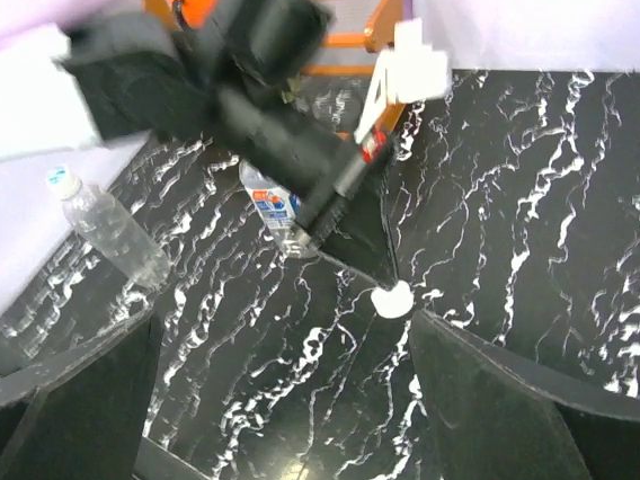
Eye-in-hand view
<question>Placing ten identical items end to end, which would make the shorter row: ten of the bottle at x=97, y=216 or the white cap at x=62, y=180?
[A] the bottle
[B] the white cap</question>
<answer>B</answer>
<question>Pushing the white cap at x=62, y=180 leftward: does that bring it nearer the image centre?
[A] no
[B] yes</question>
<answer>A</answer>
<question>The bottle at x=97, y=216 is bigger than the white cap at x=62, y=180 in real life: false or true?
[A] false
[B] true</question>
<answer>B</answer>
